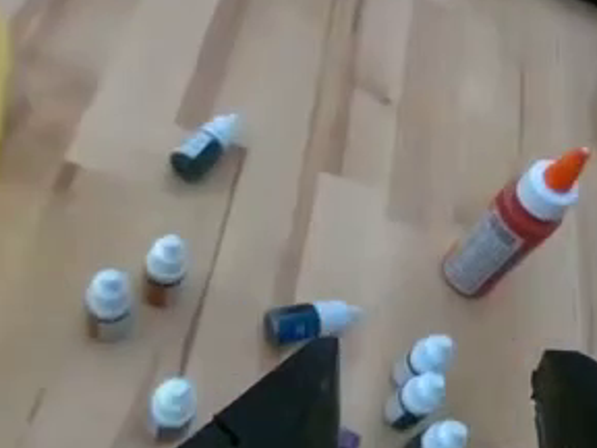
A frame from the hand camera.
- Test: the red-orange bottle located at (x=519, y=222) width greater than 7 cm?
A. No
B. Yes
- A. No
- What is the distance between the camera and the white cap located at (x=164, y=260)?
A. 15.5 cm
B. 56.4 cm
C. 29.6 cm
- C. 29.6 cm
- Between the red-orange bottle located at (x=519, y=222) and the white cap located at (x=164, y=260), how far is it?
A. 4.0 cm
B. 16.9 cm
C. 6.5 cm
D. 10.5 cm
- B. 16.9 cm
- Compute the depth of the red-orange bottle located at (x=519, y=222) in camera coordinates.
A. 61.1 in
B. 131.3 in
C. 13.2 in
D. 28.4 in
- C. 13.2 in
